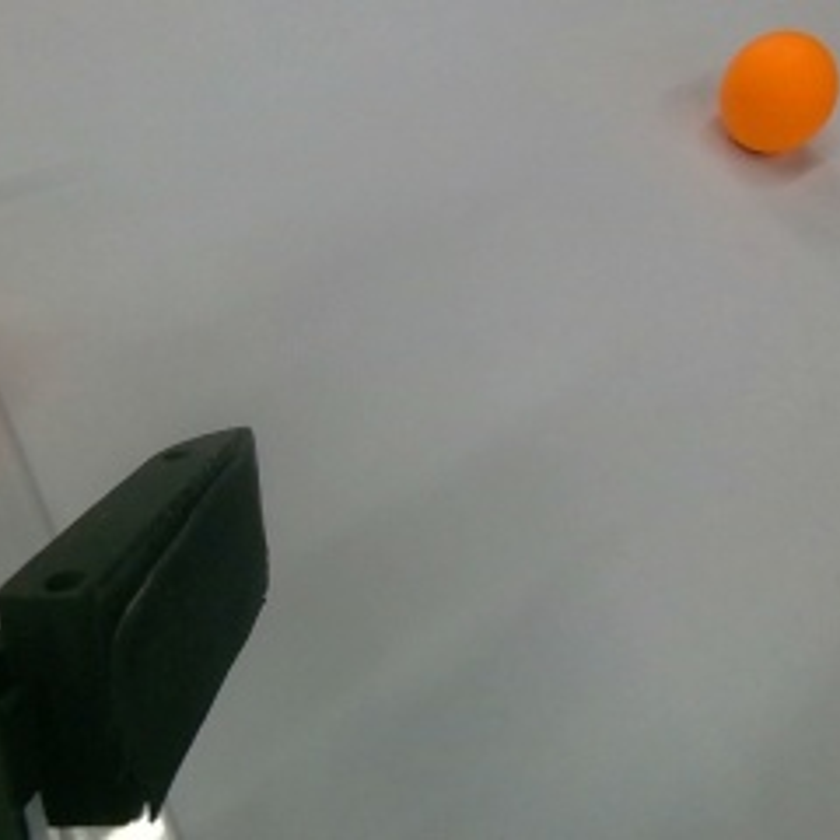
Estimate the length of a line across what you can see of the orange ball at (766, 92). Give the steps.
Actual size ≈ 3.8 cm
Opposite edges: (722, 92), (838, 92)
Apparent size = 838 - 722 = 116 px
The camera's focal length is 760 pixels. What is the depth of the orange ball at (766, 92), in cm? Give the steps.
Depth = focal length · actual size / apparent size = 760 · 3.8 / 116 = 24.9 cm
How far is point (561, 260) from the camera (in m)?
0.24
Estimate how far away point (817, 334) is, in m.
0.24
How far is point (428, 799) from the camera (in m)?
0.16
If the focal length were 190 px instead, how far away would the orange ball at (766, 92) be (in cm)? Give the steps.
Depth = focal length · actual size / apparent size = 190 · 3.8 / 116 = 6.2 cm
